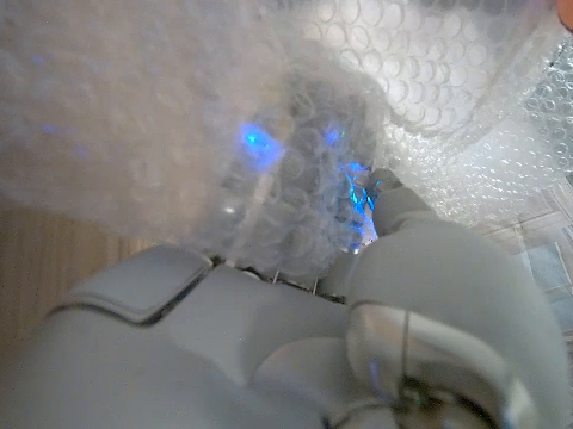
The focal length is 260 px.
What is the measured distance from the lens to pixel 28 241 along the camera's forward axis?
0.133 metres

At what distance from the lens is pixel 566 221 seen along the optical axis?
21.26 inches

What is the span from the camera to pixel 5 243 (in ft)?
0.405

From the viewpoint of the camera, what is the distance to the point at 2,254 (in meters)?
0.122

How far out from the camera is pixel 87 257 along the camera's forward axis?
0.554ft

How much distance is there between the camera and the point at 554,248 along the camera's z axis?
522 mm

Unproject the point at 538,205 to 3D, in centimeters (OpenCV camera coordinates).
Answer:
(56.4, -1.8, 55.2)

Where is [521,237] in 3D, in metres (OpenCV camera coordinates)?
(0.502, 0.046, 0.530)

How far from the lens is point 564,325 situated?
0.505 meters

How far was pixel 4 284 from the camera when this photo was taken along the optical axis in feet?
0.393

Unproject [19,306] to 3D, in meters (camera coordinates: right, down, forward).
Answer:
(-0.116, 0.038, 0.124)

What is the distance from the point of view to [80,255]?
164 mm
